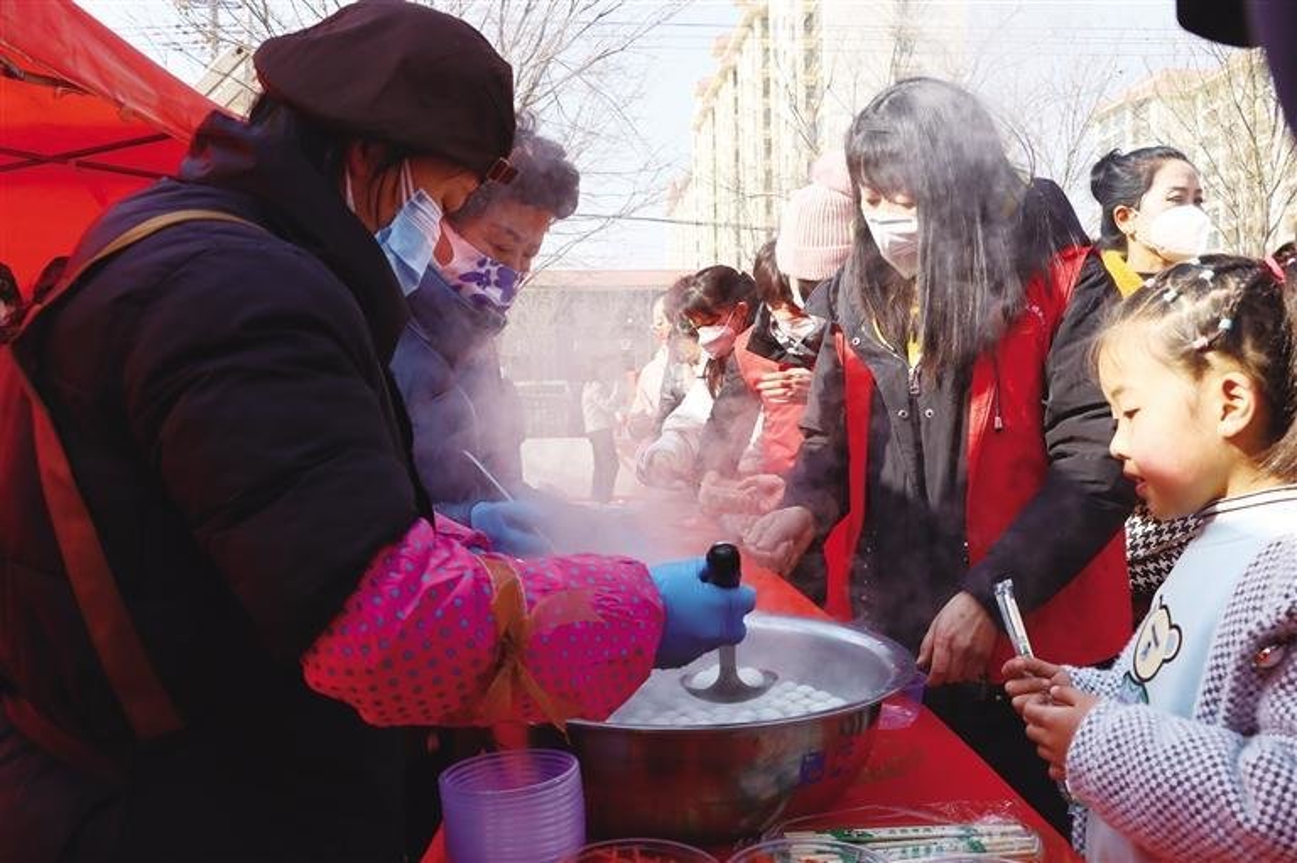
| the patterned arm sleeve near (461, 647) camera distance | 119 cm. |
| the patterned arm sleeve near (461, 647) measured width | 16 cm. |
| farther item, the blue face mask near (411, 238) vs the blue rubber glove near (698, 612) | The blue face mask. |
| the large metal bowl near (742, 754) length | 35 cm. |
